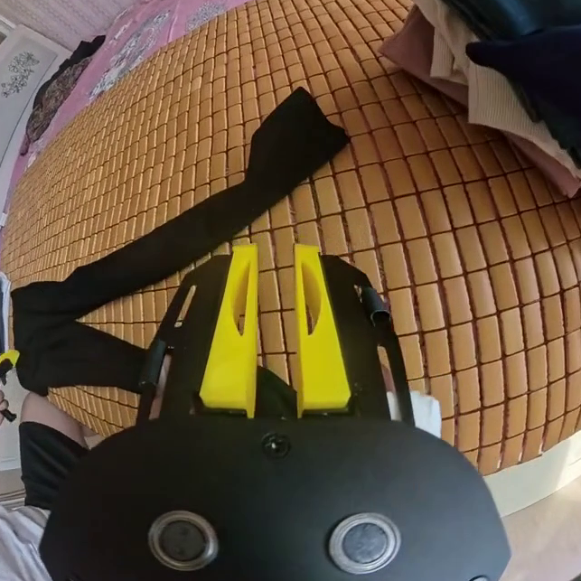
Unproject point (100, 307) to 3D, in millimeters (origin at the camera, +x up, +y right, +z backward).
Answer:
(-33, -257, -290)

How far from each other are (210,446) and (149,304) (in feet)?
0.815

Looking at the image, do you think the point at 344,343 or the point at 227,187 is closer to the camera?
the point at 344,343

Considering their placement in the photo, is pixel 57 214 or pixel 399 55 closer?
pixel 399 55

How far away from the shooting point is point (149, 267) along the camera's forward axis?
0.251 meters

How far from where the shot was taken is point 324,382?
67mm

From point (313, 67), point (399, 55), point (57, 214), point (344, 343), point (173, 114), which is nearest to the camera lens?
point (344, 343)

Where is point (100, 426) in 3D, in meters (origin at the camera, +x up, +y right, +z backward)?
(-0.208, -0.264, -0.279)

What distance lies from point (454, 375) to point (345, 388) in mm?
147

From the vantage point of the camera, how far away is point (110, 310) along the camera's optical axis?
0.924ft

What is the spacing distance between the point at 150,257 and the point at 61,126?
721 mm

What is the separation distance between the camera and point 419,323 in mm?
173

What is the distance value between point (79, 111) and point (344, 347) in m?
0.849

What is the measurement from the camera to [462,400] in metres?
0.158

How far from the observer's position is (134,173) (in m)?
0.295

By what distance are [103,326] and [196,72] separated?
0.393 meters

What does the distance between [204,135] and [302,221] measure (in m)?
0.171

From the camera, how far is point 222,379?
0.066 m

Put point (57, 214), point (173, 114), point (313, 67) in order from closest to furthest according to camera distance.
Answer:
point (313, 67) < point (173, 114) < point (57, 214)

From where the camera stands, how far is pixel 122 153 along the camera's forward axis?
31.4cm

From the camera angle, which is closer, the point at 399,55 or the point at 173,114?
the point at 399,55

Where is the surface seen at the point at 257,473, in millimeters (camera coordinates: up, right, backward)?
(-38, -6, -45)

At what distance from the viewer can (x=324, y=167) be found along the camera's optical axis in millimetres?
200
